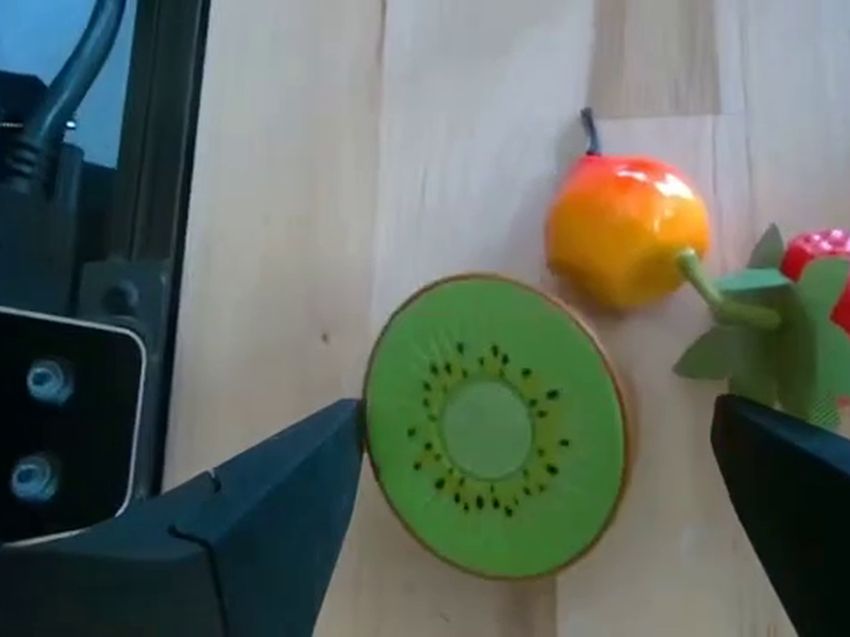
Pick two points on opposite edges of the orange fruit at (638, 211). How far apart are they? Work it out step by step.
True size ≈ 2.9 cm
Opposite edges: (584, 293), (669, 167)
Apparent size = √((669 − 584)² + (293 − 167)²) = 152 px
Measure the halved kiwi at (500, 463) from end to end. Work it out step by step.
True size ≈ 5.1 cm
Opposite edges: (483, 275), (511, 576)
Apparent size = √((511 − 483)² + (576 − 275)²) = 302 px
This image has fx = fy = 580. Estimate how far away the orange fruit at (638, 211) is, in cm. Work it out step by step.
Distance = focal length × true size / apparent size = 580 × 2.9 / 152 = 11.1 cm
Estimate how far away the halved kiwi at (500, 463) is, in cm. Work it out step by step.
Distance = focal length × true size / apparent size = 580 × 5.1 / 302 = 9.8 cm
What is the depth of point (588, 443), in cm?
9.0
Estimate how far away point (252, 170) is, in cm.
14.7
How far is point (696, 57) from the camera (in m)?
0.134
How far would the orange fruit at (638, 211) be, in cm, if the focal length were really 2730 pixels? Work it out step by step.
Distance = focal length × true size / apparent size = 2730 × 2.9 / 152 = 52.1 cm
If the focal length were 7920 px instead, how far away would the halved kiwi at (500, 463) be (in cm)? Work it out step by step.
Distance = focal length × true size / apparent size = 7920 × 5.1 / 302 = 133.7 cm
